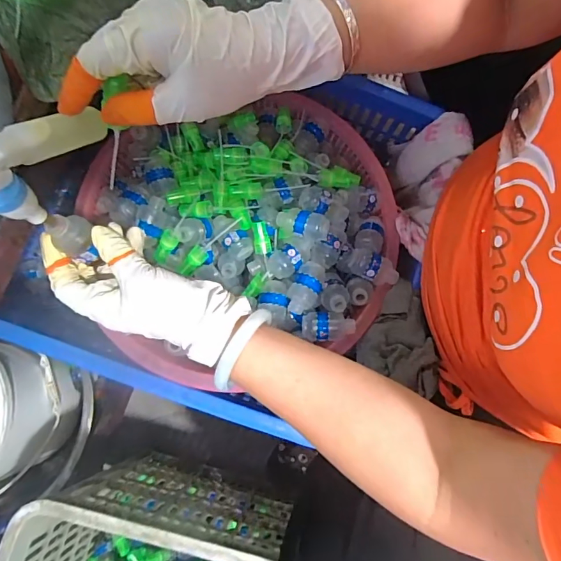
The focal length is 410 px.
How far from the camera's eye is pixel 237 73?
0.252 meters

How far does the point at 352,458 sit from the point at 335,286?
0.182m

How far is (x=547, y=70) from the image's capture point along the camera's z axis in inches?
9.04

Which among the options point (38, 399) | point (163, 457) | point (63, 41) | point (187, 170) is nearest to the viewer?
point (63, 41)

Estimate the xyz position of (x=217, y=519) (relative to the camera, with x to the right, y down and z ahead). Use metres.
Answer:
(-0.086, 0.333, 0.609)

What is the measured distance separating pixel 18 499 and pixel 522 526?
80.8cm

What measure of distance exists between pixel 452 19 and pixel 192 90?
19.7 cm

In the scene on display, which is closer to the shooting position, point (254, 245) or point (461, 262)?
point (461, 262)

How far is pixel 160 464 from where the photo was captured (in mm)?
805

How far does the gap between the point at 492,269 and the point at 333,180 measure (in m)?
0.234

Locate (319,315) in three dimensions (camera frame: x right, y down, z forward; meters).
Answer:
(0.043, 0.036, 0.441)

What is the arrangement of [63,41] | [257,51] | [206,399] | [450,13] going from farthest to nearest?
1. [206,399]
2. [63,41]
3. [450,13]
4. [257,51]

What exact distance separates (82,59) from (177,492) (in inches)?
25.10

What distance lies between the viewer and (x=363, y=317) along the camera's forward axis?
0.457m

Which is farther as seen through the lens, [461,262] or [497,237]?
[461,262]

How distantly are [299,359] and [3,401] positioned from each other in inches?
21.20

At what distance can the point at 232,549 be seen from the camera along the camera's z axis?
0.507 metres

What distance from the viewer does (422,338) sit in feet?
1.394

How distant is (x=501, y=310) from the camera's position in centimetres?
26.3

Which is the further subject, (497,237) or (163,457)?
(163,457)

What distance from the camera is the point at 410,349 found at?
1.411 ft

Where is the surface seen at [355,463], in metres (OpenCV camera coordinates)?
(0.054, 0.129, 0.300)

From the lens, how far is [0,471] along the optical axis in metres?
0.696
